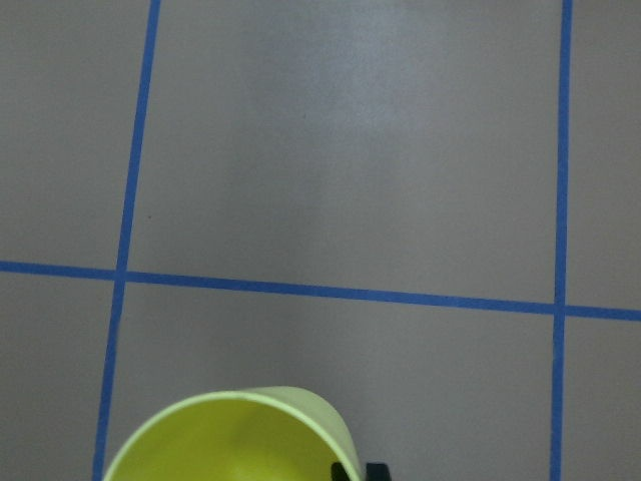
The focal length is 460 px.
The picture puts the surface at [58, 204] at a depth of 43.6 centimeters.
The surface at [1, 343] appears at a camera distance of 42.4 centimeters.
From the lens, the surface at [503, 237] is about 42.8 centimeters away.
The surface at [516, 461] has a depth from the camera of 40.9 centimeters.
